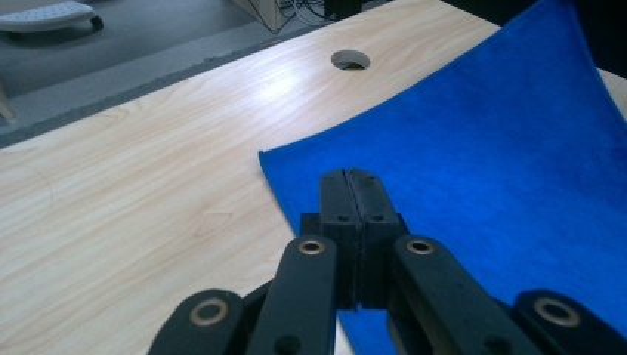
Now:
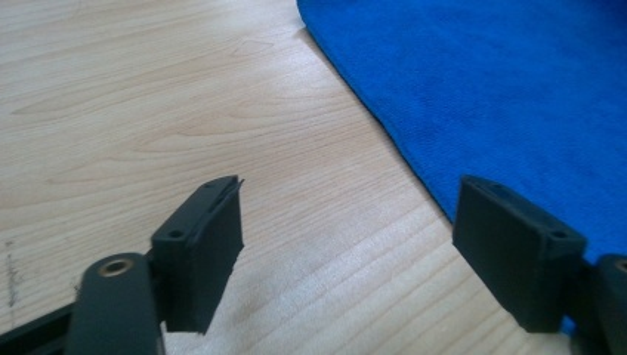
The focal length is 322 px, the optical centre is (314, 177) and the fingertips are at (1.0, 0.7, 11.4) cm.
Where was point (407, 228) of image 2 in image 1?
out of view
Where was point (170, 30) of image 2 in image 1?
[138, 214]
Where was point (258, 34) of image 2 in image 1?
[217, 204]
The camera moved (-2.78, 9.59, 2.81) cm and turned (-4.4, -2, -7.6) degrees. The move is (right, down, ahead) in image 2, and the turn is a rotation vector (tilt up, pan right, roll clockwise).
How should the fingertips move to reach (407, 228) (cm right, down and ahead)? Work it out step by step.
Match in image 1: out of view, so can't triangulate
Depth by eye ≈ 15.6 cm
Right of the camera = (x − centre x) × depth ÷ focal length = (407 − 314) × 15.6 ÷ 322 = 4.5 cm
Down from the camera = (y − centre y) × depth ÷ focal length = (228 − 177) × 15.6 ÷ 322 = 2.5 cm
From the fingertips = (right, down, depth) − fingertips = (4.5, 2.5, 15.6) − (1.0, 0.7, 11.4) = (3.5, 1.8, 4.2) cm
Between the fingers? no
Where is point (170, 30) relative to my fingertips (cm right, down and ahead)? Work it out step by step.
Match in image 1: (138, 214)
Lens distortion: small
Corrected for the turn = (138, 214) rotated by (4.4, 2, 7.6) degrees = (151, 166)
Shift in y = 166 − 30 = 136 px
Pixels from centre = 166 − 177 = -11 px
Depth = (focal length × move down − pixels from centre × move ahead) ÷ shift = (322 × 9.59 − (-11) × 2.81) ÷ 136 = (3087.98 − (-30.91)) ÷ 136 = 3118.89 ÷ 136 = 22.9 cm
Right of the camera ≈ -10.3 cm
Down from the camera ≈ -10.6 cm
From the fingertips = (right, down, depth) − fingertips = (-10.3, -10.6, 22.9) − (1.0, 0.7, 11.4) = (-11.3, -11.3, 11.5) cm
Between the fingers? no
